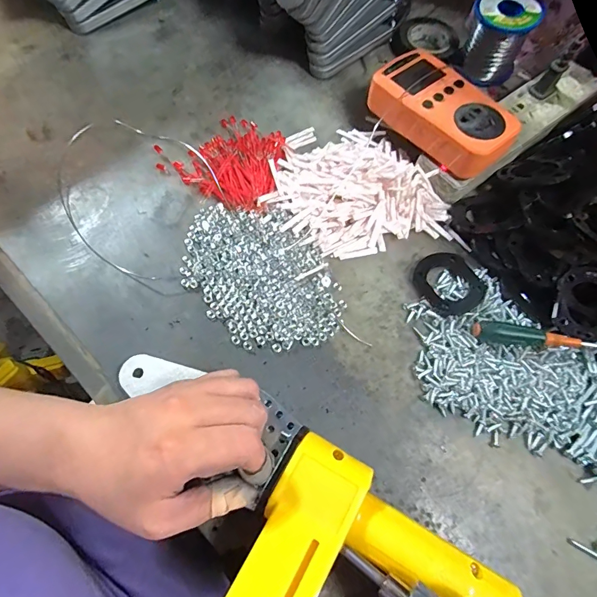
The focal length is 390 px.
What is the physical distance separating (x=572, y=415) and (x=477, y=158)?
212mm

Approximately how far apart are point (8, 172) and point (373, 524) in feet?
1.401

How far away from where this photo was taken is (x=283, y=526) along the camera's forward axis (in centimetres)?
22.2

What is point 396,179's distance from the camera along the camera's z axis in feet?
1.177

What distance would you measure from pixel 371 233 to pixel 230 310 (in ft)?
0.468

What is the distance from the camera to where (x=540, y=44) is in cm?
43.2

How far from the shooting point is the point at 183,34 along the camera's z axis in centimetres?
44.6

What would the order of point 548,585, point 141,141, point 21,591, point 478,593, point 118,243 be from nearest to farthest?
point 21,591 < point 478,593 < point 548,585 < point 118,243 < point 141,141

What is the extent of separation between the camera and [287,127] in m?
0.401

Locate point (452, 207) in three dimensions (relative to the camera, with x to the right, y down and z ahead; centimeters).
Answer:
(14.3, -8.5, 37.3)

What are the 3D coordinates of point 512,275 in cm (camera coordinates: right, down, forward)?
(18.3, -2.0, 34.4)

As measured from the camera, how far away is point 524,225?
0.335m

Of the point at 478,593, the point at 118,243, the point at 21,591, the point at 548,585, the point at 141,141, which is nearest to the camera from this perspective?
the point at 21,591

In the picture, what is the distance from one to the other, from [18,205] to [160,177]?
0.428ft

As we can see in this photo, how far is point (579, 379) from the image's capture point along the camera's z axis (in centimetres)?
31.1

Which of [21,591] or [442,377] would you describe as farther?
[442,377]

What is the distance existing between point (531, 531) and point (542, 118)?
35.8 centimetres

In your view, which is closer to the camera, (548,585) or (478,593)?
(478,593)

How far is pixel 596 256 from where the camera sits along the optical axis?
328mm

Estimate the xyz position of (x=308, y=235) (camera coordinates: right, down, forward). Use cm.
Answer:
(0.9, -5.5, 34.7)

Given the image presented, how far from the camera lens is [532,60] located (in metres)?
0.445

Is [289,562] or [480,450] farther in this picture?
[480,450]

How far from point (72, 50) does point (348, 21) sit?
302 mm
